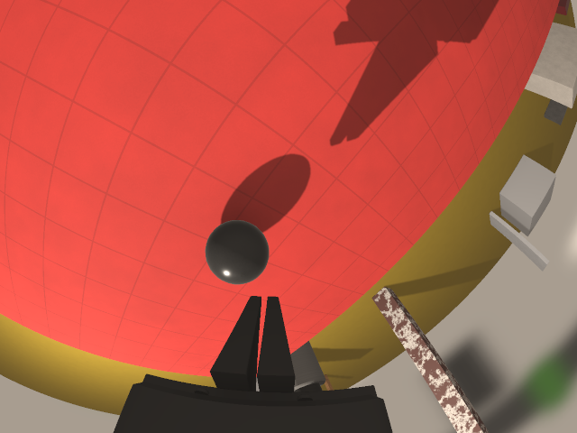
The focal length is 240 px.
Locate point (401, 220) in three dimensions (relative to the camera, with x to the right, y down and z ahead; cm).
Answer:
(10.8, 0.4, 21.3)

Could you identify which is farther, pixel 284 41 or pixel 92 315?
pixel 92 315

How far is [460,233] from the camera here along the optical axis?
5.507ft

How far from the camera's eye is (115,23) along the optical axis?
2.67 inches

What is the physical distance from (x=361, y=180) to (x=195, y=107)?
0.401 ft

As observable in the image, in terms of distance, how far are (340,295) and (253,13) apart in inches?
10.22

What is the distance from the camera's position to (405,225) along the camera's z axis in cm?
22.0

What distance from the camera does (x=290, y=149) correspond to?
140mm

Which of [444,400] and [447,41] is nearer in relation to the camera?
[447,41]

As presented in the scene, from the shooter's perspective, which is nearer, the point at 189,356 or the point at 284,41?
the point at 284,41

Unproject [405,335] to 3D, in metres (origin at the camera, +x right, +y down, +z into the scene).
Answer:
(0.795, 0.807, 1.363)

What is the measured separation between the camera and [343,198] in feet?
0.573

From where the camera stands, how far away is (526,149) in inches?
57.18

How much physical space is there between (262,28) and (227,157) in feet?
0.244

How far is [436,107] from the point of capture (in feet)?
0.501

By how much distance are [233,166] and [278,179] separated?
30mm

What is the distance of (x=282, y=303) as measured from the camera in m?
0.226
